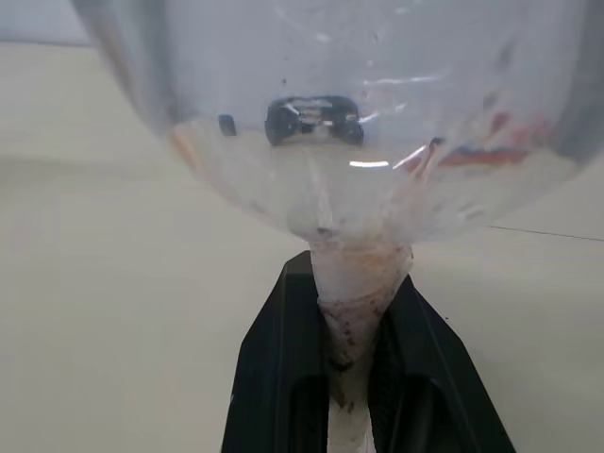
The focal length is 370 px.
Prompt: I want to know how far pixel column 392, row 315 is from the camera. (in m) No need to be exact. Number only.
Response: 0.06

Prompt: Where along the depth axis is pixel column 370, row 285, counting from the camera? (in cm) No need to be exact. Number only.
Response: 6

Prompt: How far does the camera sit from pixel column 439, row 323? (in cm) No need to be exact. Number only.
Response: 6

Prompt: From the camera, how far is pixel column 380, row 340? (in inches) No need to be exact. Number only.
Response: 3

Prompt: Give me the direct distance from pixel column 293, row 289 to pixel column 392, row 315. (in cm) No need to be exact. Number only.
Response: 2

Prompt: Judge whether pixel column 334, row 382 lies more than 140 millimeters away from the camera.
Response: Nope

